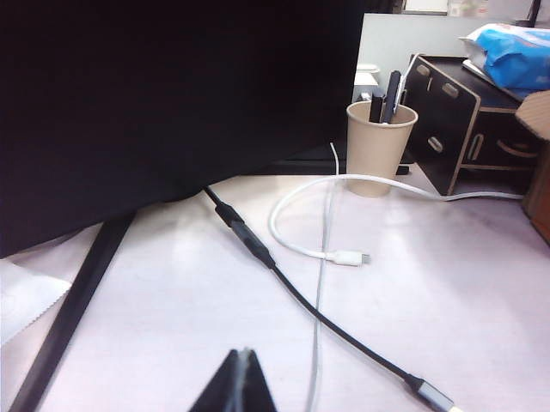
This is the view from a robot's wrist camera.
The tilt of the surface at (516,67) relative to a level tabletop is 86 degrees.
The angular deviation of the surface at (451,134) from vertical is 0 degrees.
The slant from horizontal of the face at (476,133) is 90 degrees.
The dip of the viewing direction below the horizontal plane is 33 degrees.
